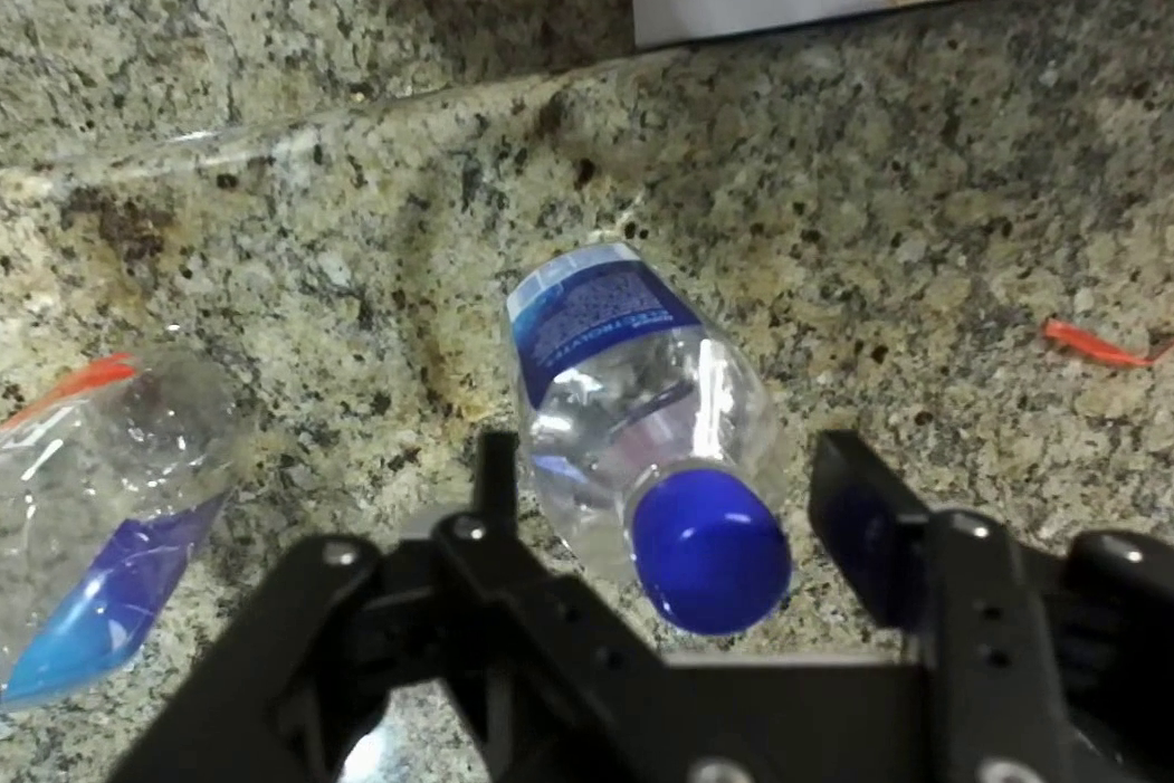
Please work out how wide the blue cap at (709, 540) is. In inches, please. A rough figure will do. 1in
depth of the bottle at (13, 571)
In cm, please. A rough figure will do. 20cm
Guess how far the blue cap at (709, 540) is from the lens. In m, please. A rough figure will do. 0.15m
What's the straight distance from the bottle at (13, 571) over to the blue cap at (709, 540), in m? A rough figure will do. 0.16m
